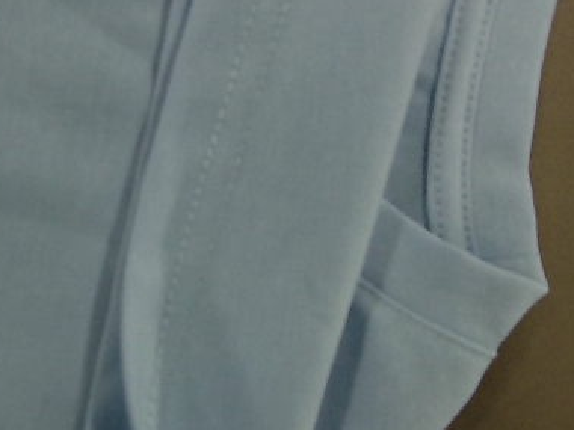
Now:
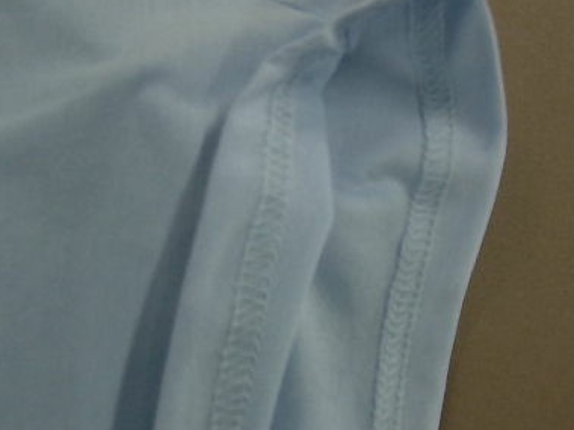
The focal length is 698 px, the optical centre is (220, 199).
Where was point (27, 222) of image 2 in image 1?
out of view
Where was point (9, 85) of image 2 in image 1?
out of view
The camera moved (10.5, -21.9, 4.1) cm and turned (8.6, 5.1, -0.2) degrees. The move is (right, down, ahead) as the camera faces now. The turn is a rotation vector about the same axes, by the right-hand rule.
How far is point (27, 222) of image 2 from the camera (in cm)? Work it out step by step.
Same point in image 1: out of view, so can't triangulate
Depth by eye: about 16.0 cm
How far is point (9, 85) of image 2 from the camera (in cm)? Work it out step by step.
Same point in image 1: out of view, so can't triangulate
Depth by eye: about 16.5 cm
